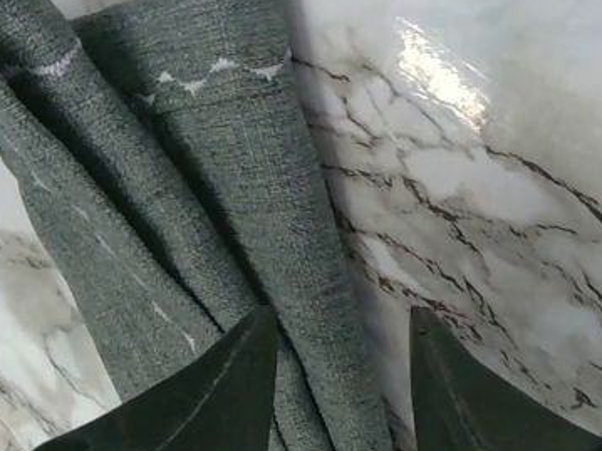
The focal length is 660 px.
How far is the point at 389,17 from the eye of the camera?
5.65 inches

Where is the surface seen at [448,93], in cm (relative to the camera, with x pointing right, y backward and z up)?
(3.2, -14.2, 2.9)

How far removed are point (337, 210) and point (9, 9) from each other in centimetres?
8.7

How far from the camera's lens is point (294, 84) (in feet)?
0.51

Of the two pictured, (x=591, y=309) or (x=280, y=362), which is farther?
(x=280, y=362)

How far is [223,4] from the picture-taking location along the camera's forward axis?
0.467 ft

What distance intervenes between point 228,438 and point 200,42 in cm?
9.1

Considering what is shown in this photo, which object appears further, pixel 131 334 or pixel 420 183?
pixel 131 334

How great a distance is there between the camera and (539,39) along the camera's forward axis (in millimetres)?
127

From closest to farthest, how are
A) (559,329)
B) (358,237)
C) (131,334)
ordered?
(559,329) < (358,237) < (131,334)

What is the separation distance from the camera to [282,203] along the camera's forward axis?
6.16 inches

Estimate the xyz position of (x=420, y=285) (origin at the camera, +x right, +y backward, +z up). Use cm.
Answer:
(3.0, -16.2, -1.5)

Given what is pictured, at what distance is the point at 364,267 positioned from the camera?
6.69 inches

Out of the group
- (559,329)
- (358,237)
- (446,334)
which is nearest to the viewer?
(446,334)

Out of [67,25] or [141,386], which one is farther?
[141,386]

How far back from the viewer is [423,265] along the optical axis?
160 mm

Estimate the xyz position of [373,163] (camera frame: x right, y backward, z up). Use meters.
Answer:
(0.018, -0.158, 0.015)

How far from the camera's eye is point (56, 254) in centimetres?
19.7

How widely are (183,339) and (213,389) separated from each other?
0.309ft

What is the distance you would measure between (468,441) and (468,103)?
8.7 centimetres

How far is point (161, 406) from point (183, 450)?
0.02 meters

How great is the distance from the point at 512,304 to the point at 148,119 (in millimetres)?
99

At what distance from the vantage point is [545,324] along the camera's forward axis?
0.482ft
